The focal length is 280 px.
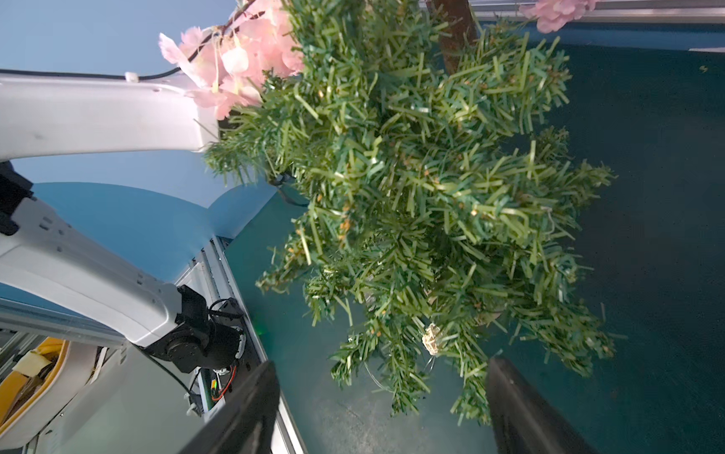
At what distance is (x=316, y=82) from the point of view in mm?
129

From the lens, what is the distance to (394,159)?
0.434ft

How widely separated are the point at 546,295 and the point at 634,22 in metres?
0.48

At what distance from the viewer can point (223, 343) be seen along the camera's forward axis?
47.1 centimetres

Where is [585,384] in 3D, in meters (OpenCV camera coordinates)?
(0.222, 0.145, 0.271)

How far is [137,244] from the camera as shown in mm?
667

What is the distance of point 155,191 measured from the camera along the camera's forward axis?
0.63 m

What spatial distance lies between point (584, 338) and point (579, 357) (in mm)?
18

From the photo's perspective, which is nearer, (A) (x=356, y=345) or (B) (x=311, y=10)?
(B) (x=311, y=10)

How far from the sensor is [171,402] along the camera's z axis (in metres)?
0.54

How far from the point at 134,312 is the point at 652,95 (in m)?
0.73

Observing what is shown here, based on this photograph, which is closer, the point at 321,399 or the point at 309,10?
the point at 309,10

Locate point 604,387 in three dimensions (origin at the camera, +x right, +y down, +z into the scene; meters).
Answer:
(0.234, 0.144, 0.263)

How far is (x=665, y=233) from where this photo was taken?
0.29 m

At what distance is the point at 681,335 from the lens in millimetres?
253

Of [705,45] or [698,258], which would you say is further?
[705,45]

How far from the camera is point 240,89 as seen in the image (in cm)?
26.1

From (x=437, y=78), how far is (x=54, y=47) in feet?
2.17

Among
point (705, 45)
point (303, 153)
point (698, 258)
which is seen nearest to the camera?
point (303, 153)

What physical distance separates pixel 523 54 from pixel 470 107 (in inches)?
1.68

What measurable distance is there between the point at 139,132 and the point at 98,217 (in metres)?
0.46

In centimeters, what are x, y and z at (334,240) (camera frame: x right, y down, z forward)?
(-1.3, 0.6, 13.5)

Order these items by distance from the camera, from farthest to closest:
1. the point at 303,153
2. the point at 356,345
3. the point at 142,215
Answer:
1. the point at 142,215
2. the point at 356,345
3. the point at 303,153
